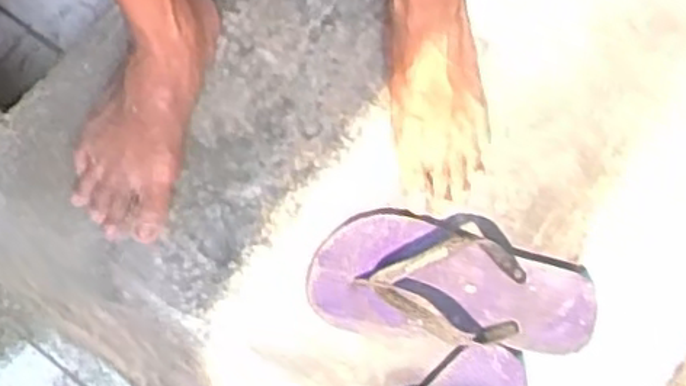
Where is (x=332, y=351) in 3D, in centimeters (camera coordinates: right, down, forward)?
(-1.0, 13.9, 82.1)

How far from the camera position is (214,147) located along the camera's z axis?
85.5cm

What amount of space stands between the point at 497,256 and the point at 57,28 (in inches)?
21.00

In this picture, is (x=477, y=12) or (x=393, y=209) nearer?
(x=393, y=209)

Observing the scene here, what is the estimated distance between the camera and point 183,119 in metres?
0.831

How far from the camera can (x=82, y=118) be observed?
0.861 m

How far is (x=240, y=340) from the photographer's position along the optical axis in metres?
0.804

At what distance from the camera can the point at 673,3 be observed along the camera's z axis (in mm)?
983

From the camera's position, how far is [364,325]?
828mm

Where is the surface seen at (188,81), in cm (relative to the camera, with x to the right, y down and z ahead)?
(-13.6, -9.8, 82.3)

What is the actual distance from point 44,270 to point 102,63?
0.202 meters

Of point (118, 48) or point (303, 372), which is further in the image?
point (118, 48)

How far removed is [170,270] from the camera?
81.5 cm

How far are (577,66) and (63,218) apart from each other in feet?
1.683

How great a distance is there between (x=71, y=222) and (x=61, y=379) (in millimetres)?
150

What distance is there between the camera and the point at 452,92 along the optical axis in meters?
0.867

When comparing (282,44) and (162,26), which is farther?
(282,44)

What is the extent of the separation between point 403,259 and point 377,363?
9.6 cm

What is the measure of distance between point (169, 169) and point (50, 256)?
0.136 meters

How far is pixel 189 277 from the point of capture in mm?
814

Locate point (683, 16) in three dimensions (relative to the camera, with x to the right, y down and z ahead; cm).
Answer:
(34.9, -18.1, 95.6)
